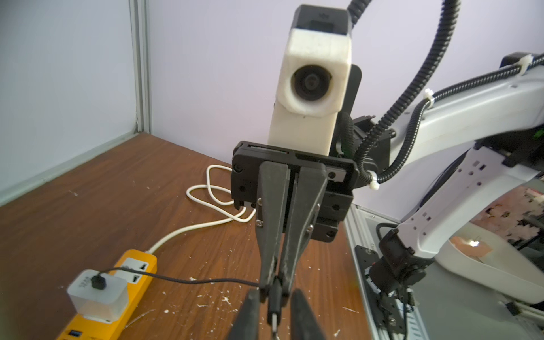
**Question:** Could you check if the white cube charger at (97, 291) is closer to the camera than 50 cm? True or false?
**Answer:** True

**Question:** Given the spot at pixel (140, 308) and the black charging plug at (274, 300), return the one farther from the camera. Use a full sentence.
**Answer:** Comparing the spot at pixel (140, 308) with the black charging plug at (274, 300), the object at greater depth is the spot at pixel (140, 308).

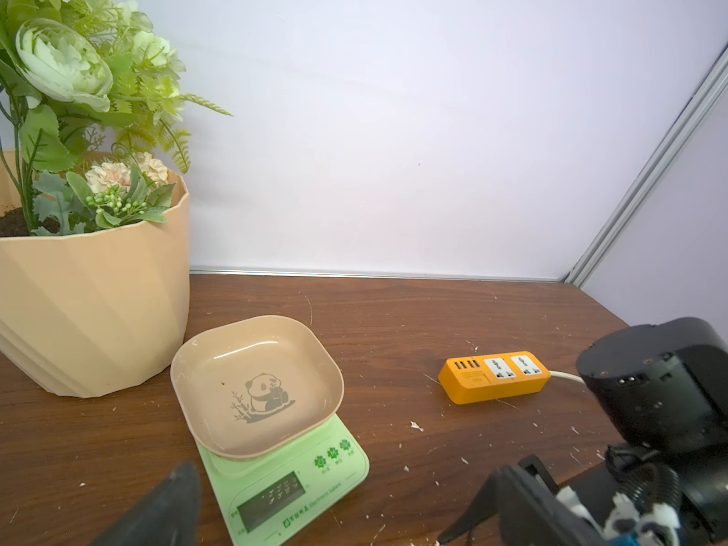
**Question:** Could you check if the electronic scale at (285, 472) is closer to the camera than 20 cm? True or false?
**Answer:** False

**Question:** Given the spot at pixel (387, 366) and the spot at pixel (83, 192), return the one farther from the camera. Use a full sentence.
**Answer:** Comparing the spot at pixel (387, 366) with the spot at pixel (83, 192), the object at greater depth is the spot at pixel (387, 366).

